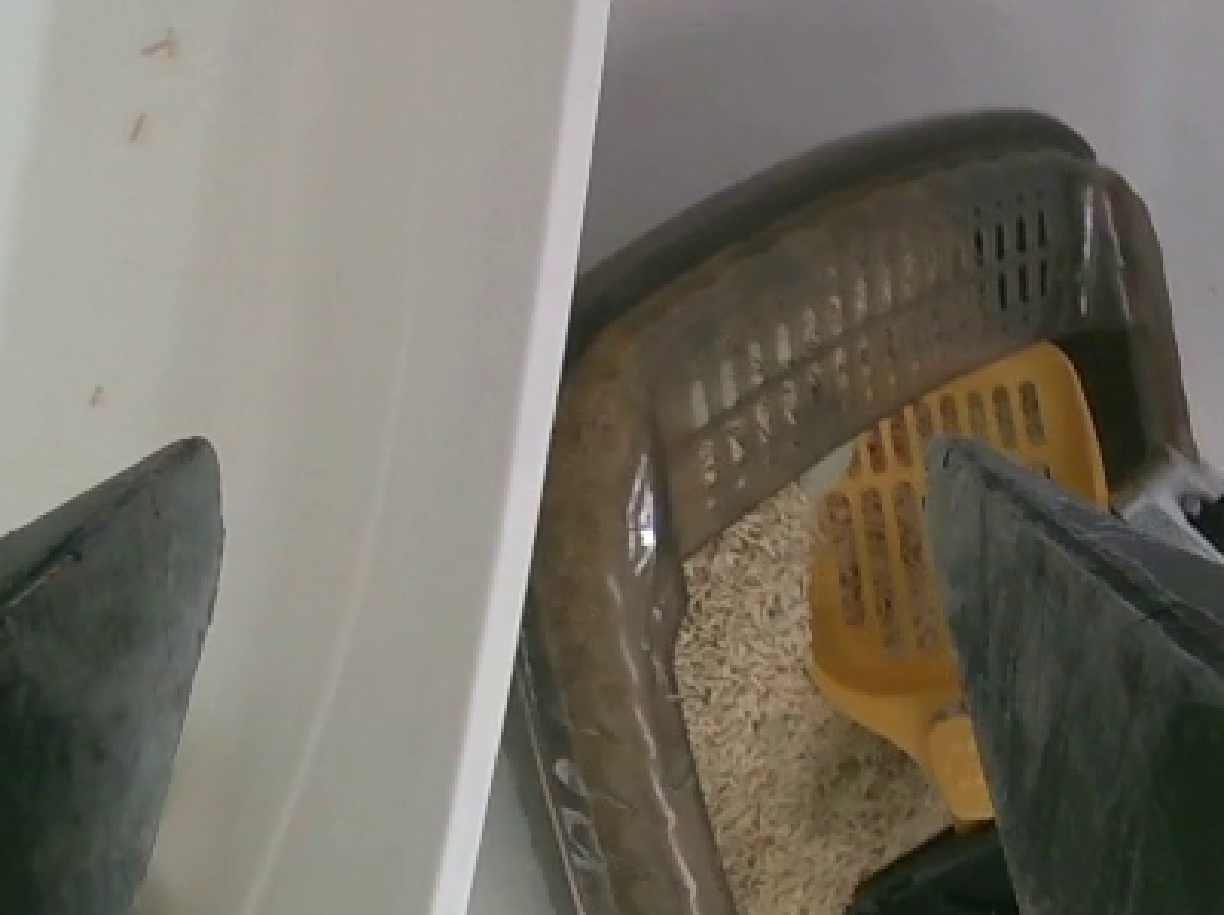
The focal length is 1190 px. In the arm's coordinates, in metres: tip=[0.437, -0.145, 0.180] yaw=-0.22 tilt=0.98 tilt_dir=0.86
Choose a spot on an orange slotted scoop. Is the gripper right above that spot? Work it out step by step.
Orange slotted scoop: at (880, 648)
Spot straight below the gripper: (184, 375)
Error right in the image ≈ 0.194 m
Error up in the image ≈ -0.091 m
Image right, in the arm's axes = (cos(yaw), sin(yaw)) = (cos(-0.22), sin(-0.22)) = (0.976, -0.218)
Image up, in the arm's axes = (-sin(yaw), cos(yaw)) = (0.218, 0.976)
Move = error right * image right + error up * image up = 0.194 * (0.976, -0.218) + (-0.091) * (0.218, 0.976) = (0.170, -0.131) m
New position = tip + move = (0.437, -0.145) + (0.170, -0.131) = (0.607, -0.276) m
Length of the move = sqrt(0.170^2 + (-0.131)^2) = 0.215 m
Lined up (within 0.02 m)? 0.215 >= 0.02, so no
